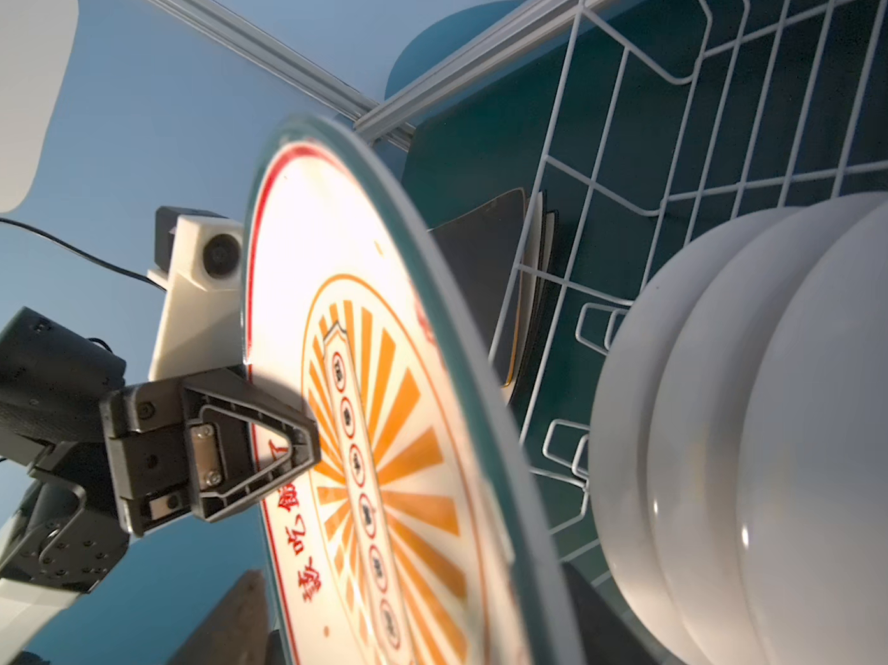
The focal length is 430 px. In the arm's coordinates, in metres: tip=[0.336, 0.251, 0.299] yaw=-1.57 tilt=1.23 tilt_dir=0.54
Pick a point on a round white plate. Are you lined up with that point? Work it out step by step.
Round white plate: pixel (874, 444)
Where the gripper would land, going straight down: (447, 586)
Offset right in the image ≈ 0.067 m
Offset up in the image ≈ 0.033 m
Image right, in the arm's axes = (cos(yaw), sin(yaw)) = (cos(-1.57), sin(-1.57)) = (0.001, -1.000)
Image up, in the arm's axes = (-sin(yaw), cos(yaw)) = (1.000, 0.001)
Move = offset right · image right + offset up · image up = 0.067 · (0.001, -1.000) + 0.033 · (1.000, 0.001) = (0.033, -0.067) m
Goal = tip + move = (0.336, 0.251) + (0.033, -0.067) = (0.369, 0.184) m
Length of the move = √(0.033² + (-0.067)²) = 0.075 m
Lined up (within 0.02 m)? 0.075 ≥ 0.02, so no
